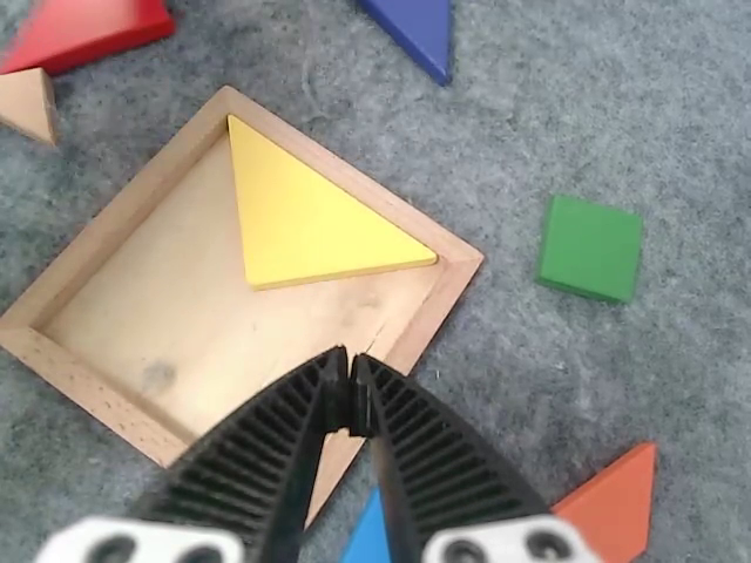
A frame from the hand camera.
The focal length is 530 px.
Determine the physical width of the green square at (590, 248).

roughly 38 millimetres

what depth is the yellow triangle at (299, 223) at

roughly 194 millimetres

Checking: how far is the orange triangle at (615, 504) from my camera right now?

roughly 178 millimetres

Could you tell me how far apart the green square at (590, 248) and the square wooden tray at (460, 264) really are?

roughly 51 millimetres

